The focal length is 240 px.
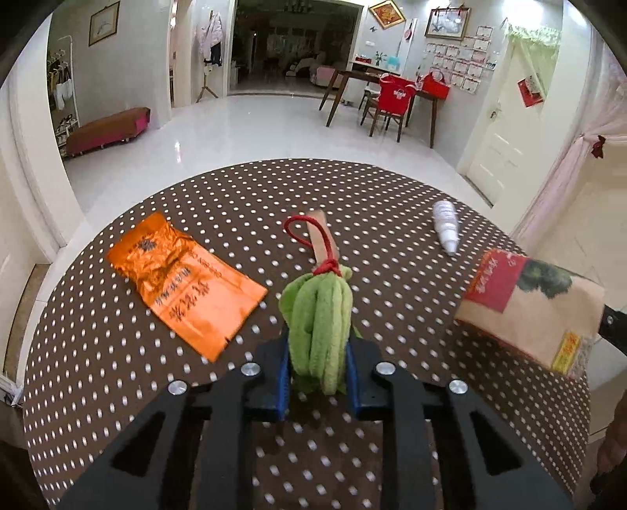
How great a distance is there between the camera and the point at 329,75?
379.8 centimetres

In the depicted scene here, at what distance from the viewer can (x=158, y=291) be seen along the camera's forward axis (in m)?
0.14

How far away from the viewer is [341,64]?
3.55 m

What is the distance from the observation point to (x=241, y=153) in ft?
5.86

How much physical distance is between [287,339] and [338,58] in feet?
17.87

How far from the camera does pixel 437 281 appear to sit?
0.599 feet

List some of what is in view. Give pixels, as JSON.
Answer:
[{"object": "red cord", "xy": [310, 235]}]

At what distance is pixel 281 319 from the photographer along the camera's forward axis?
146mm

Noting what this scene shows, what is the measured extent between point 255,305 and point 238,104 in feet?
12.47

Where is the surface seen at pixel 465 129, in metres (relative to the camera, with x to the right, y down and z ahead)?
(1.728, -1.535, 2.082)

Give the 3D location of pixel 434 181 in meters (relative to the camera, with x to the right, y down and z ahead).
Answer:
(1.130, -0.780, 2.018)

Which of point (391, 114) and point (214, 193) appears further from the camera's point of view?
point (391, 114)

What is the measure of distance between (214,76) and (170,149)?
94.83 inches

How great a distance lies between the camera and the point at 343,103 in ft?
11.68

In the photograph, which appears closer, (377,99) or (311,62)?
(377,99)

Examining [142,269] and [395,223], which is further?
[395,223]

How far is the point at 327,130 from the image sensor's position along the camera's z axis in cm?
242.1

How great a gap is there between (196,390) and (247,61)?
562.7cm
